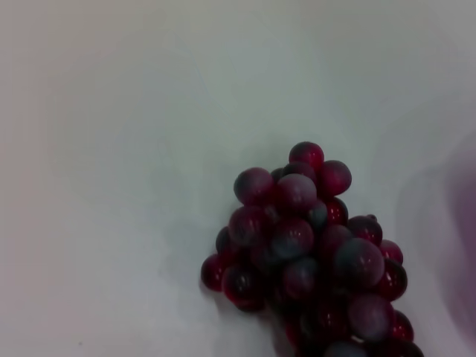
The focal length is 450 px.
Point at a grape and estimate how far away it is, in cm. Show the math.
Position in the image: (253, 184)
Edges: (238, 200), (267, 171)
Apparent span = √((267 − 238)² + (200 − 171)²) = 41 px
True span ≈ 1.8 cm
Depth = focal length × true span ÷ apparent span = 450 × 1.8 ÷ 41 = 19.8 cm
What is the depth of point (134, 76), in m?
0.284
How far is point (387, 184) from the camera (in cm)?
26.9
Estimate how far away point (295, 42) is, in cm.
31.1
